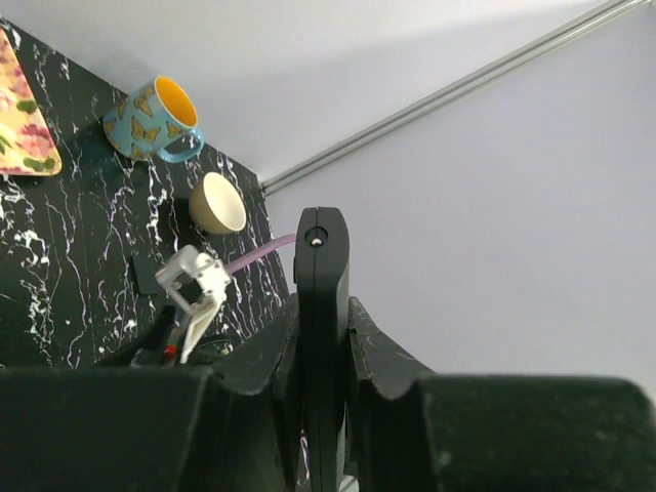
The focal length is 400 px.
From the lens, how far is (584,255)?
0.776 metres

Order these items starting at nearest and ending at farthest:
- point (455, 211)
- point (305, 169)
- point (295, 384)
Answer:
point (295, 384) < point (455, 211) < point (305, 169)

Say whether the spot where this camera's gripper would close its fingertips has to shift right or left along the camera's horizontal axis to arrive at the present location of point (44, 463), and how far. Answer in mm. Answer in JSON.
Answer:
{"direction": "left", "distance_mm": 19}

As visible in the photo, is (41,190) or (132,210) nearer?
(41,190)

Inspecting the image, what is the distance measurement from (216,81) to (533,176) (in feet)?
2.183

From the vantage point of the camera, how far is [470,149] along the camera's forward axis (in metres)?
0.904

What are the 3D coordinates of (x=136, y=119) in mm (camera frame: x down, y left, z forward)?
(-189, 279, 574)

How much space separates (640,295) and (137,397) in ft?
2.999

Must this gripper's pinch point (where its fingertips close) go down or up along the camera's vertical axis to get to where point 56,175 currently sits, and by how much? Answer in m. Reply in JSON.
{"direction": "up", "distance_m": 0.112}

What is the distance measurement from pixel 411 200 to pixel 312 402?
871 millimetres

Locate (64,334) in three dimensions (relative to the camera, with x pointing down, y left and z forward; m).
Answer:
(0.091, 0.285, 0.425)

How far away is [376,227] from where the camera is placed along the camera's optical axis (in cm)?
96.5

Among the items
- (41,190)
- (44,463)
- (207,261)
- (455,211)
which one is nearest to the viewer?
(44,463)

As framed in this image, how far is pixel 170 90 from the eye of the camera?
0.612 meters

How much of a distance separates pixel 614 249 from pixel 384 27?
603 mm

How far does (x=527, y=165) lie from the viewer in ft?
2.784

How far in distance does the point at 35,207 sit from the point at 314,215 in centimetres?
48.4

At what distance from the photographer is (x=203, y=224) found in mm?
699

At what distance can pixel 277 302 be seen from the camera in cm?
87.5

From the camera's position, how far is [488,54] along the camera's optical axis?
2.861ft

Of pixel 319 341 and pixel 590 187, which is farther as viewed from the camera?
pixel 590 187

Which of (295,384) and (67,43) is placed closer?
(295,384)

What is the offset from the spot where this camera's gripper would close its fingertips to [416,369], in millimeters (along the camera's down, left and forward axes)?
(6, -20, -66)

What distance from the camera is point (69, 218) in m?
0.486

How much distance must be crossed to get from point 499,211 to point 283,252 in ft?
1.678

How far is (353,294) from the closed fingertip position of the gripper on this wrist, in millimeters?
816

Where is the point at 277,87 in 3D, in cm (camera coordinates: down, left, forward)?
(-32.0, 10.3, 78.5)
